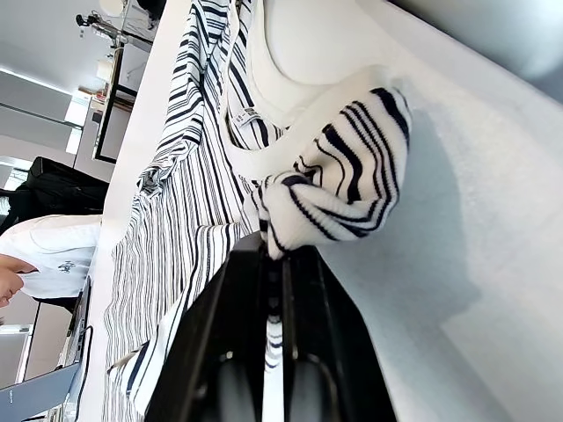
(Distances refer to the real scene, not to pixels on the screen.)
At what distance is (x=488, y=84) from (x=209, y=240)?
0.521 ft

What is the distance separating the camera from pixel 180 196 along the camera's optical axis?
10.38 inches

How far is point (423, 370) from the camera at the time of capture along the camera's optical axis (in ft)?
0.257

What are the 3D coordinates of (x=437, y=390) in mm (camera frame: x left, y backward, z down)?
(-43, -75, 46)

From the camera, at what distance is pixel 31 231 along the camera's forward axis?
844mm

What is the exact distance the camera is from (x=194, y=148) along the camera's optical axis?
0.261m

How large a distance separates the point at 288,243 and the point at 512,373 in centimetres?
6.3

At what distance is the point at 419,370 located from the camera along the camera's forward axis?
79 millimetres

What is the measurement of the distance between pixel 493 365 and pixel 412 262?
32 millimetres

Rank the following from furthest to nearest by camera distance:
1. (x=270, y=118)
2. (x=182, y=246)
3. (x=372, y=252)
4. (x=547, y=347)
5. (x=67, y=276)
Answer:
(x=67, y=276)
(x=182, y=246)
(x=270, y=118)
(x=372, y=252)
(x=547, y=347)

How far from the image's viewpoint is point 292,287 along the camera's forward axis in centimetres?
6.3

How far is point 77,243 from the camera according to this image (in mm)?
871

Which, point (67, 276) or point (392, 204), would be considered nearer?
point (392, 204)

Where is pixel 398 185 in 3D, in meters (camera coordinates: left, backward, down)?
(-0.032, -0.074, -0.011)

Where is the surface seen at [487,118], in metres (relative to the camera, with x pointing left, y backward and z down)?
(-0.059, -0.077, -0.031)

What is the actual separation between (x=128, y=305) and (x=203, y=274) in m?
0.216

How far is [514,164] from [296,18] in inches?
5.95

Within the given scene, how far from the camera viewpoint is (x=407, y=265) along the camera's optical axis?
0.085 metres

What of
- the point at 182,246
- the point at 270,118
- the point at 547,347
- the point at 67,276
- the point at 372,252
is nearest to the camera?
the point at 547,347

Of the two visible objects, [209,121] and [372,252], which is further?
[209,121]

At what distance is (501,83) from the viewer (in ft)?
0.251

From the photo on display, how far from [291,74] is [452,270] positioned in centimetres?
13.2

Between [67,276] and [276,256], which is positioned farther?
[67,276]
